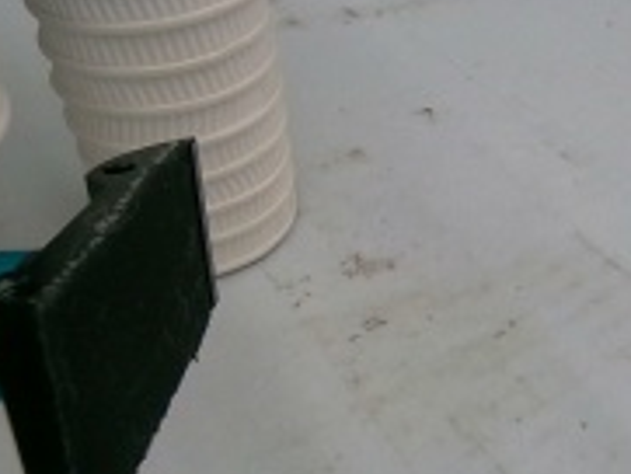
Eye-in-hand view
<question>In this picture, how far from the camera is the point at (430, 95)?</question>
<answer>Approximately 0.396 m.</answer>
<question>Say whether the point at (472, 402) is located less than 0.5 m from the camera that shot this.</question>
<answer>Yep</answer>
